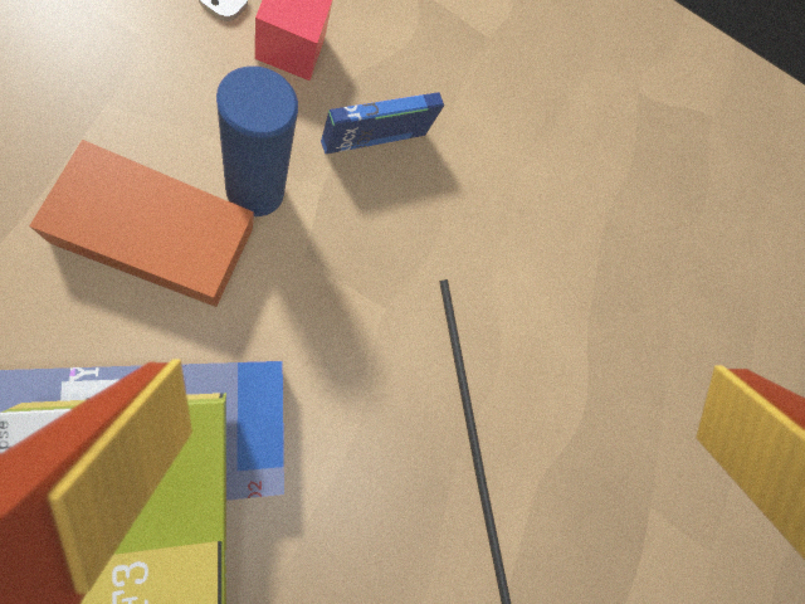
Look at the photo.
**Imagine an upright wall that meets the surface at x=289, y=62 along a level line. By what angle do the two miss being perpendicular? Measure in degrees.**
90

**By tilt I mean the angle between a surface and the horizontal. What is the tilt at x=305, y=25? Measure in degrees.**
0

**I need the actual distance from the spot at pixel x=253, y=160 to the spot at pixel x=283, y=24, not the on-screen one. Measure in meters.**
0.087

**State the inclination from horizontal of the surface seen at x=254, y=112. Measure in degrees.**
0

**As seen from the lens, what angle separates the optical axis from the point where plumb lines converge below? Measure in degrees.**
20

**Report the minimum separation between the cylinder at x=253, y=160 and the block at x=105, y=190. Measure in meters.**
0.004

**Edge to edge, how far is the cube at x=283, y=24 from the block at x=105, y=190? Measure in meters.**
0.081

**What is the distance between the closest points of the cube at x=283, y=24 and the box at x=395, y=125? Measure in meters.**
0.033

